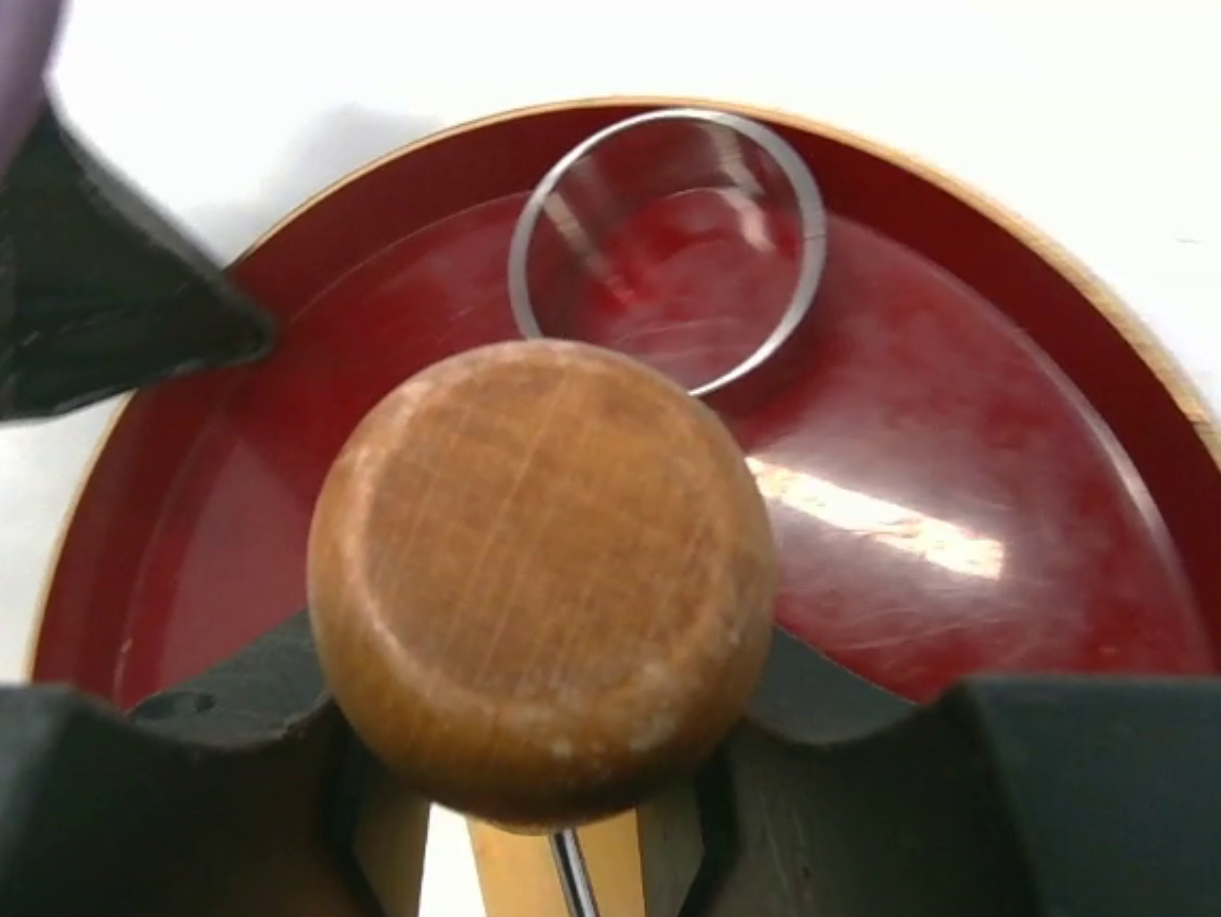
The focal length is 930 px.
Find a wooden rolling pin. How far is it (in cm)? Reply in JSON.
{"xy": [539, 562], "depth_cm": 7.4}
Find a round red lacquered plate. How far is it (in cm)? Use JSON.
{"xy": [1022, 526], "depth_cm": 19.9}
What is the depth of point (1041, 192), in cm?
21.6
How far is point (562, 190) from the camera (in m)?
0.229
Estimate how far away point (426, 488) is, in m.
0.077
